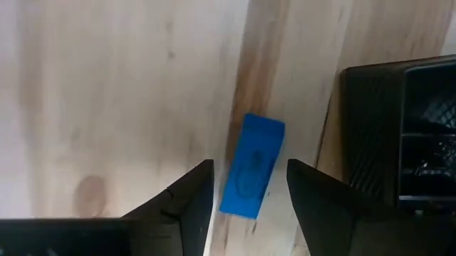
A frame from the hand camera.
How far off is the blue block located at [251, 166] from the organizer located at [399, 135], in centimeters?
5.7 cm
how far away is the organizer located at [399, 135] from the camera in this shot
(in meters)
0.072 m
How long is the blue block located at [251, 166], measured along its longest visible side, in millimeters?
49 mm
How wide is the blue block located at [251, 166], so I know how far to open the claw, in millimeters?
19 mm
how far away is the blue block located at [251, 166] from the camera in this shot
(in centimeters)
10.5 cm
